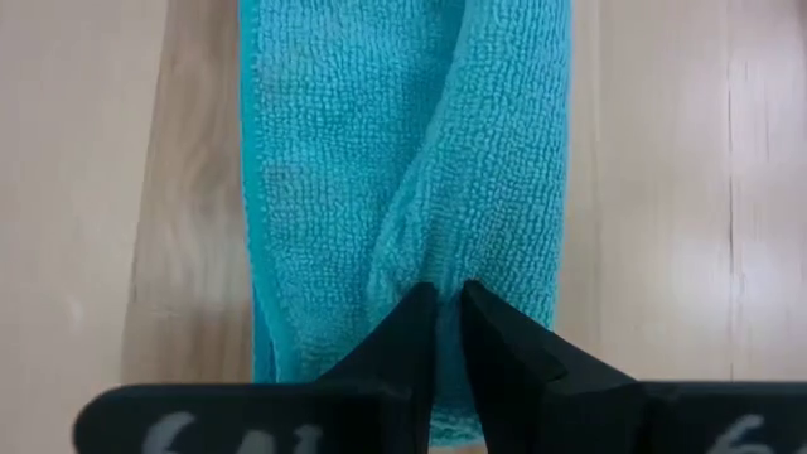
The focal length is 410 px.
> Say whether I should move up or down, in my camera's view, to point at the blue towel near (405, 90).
up
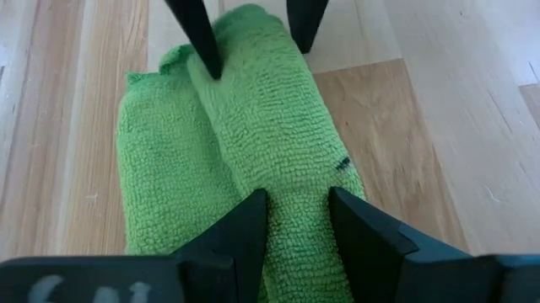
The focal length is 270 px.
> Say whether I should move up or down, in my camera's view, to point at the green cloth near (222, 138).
up
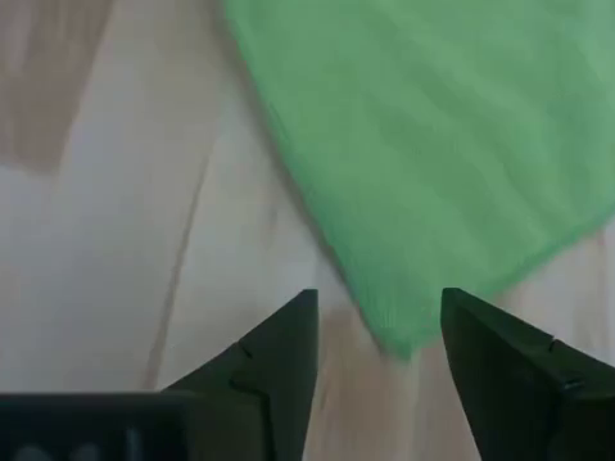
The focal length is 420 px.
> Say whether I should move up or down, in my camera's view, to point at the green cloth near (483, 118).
up
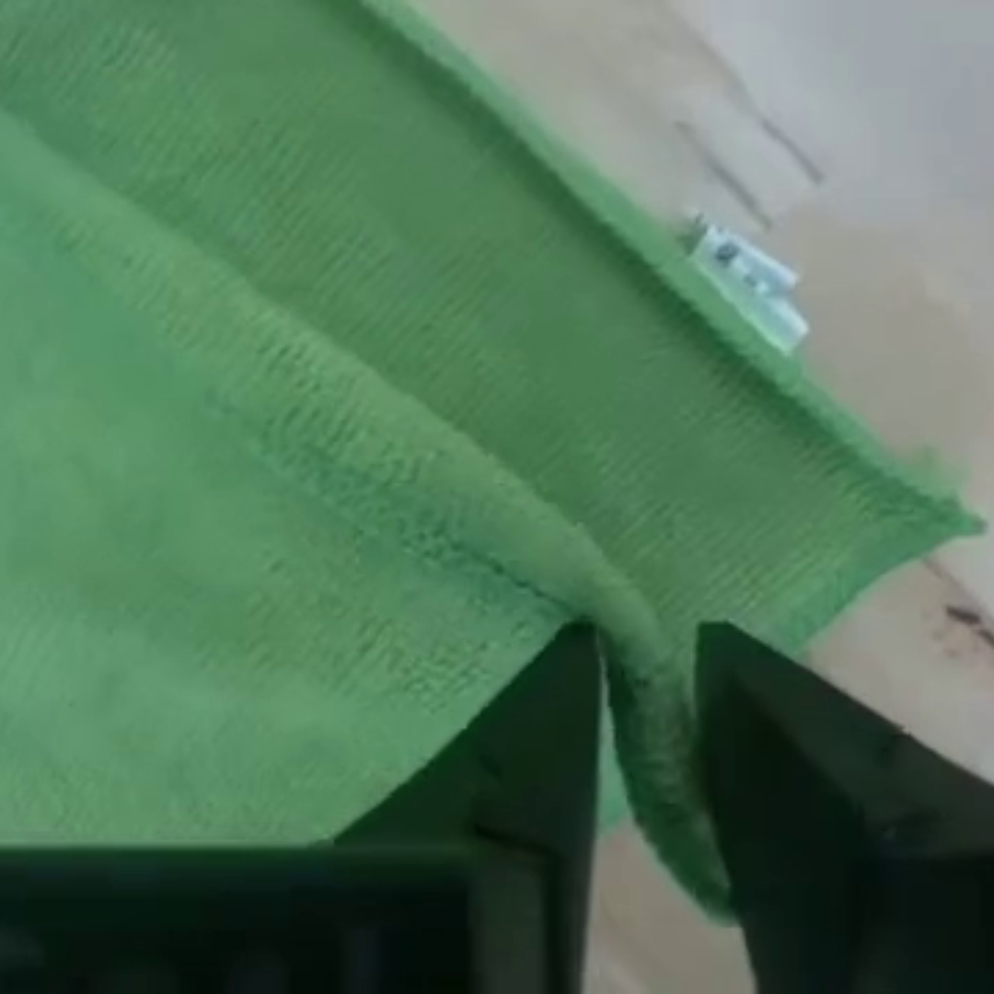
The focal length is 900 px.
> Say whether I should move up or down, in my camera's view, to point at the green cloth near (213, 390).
up
